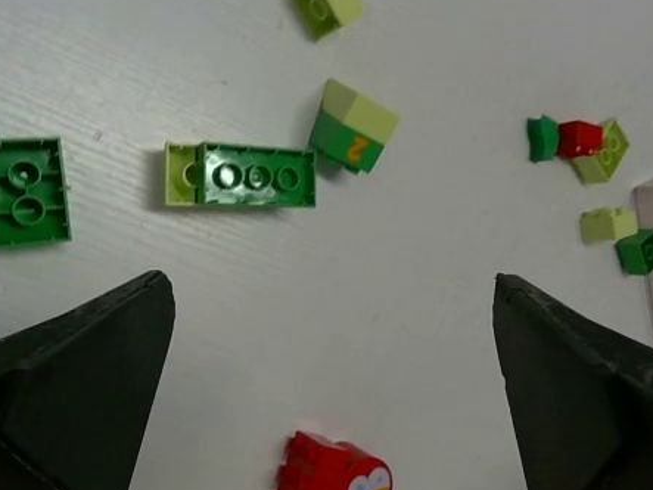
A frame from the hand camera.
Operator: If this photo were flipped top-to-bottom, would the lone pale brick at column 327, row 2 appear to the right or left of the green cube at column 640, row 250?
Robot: left
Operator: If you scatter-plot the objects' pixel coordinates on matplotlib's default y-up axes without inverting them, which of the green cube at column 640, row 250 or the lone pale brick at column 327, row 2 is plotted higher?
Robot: the green cube
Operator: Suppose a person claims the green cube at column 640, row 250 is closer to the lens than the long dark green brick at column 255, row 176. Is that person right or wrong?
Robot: wrong
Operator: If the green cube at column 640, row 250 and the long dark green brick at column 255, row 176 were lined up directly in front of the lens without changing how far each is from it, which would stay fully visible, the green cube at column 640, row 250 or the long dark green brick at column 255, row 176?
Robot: the long dark green brick
